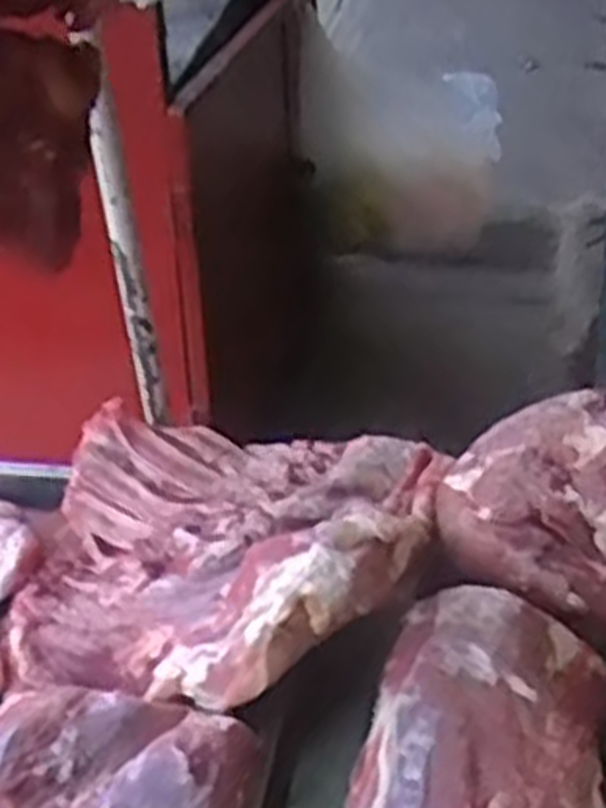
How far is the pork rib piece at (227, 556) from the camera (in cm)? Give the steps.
Endpoints: (12, 686), (448, 460)
Real size ≈ 33.7 cm
Size in the image = √((448 - 12)² + (686 - 460)²) = 491 px
Focal length ≈ 1150 px
Depth = focal length × real size / size in the image = 1150 × 33.7 / 491 = 78.9 cm
